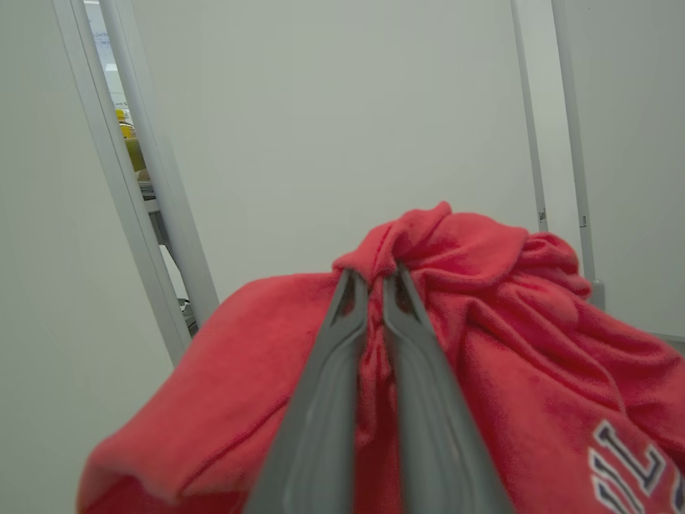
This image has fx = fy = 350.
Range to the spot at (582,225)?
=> 0.825 metres
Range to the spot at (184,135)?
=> 0.523 metres
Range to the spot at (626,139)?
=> 0.720 metres
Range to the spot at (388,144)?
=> 0.718 metres
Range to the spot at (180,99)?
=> 0.521 metres
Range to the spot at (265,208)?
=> 0.583 metres
